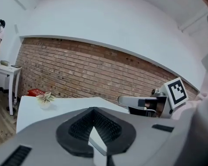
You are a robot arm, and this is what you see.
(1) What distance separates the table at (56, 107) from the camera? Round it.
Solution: About 0.33 m.
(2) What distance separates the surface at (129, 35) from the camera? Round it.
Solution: About 0.76 m.
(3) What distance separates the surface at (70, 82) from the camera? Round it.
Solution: About 0.85 m.
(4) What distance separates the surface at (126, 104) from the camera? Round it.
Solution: About 0.18 m.
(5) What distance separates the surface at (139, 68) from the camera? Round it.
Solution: About 0.94 m.
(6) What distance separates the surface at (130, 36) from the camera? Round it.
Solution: About 0.77 m.
